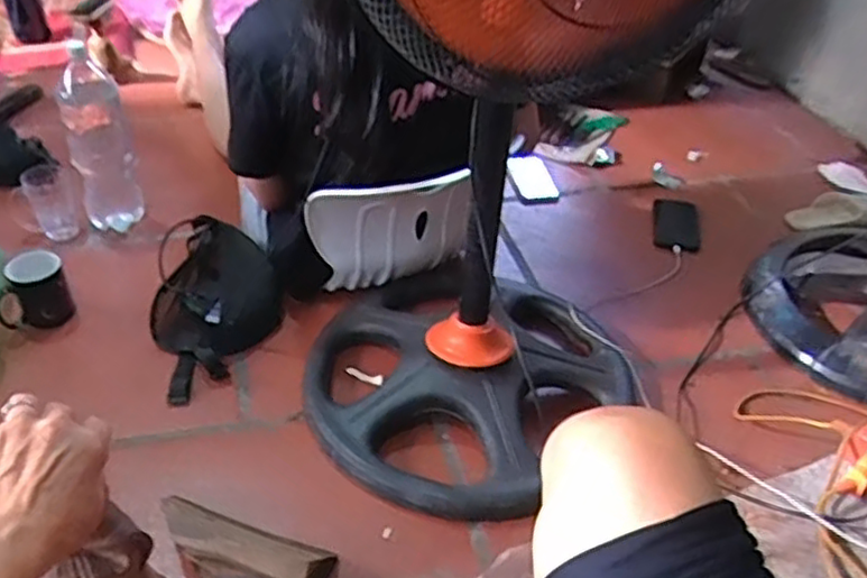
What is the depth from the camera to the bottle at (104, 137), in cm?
127.3
